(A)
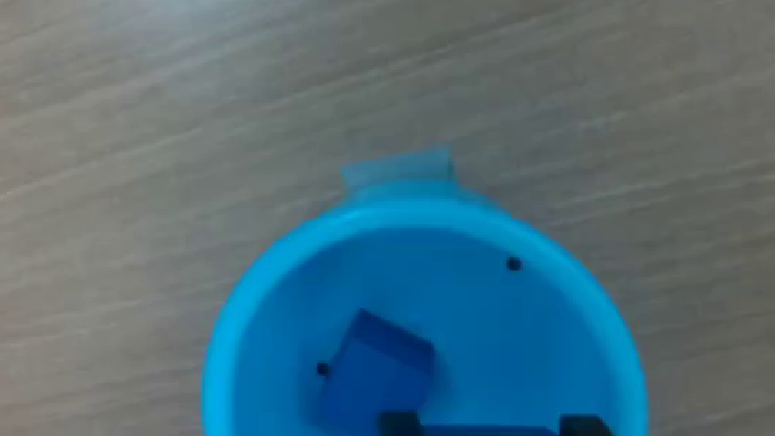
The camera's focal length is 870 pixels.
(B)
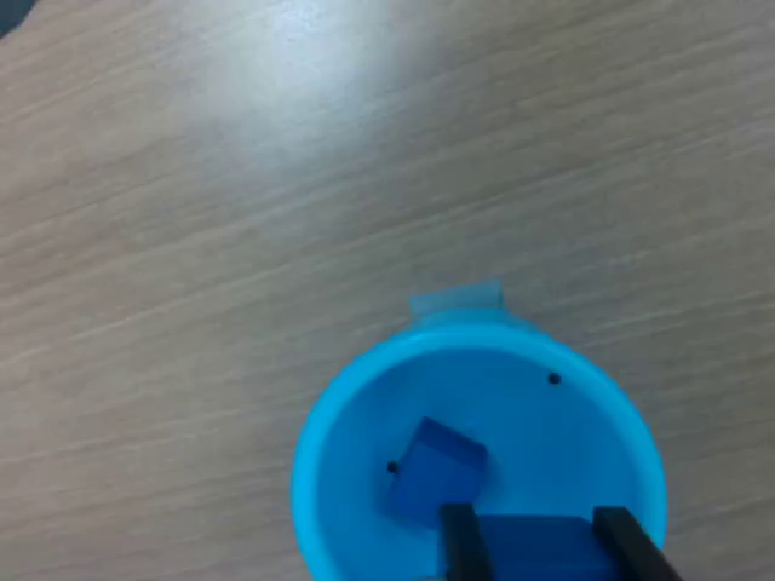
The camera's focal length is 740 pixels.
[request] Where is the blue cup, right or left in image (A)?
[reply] right
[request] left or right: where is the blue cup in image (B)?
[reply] right
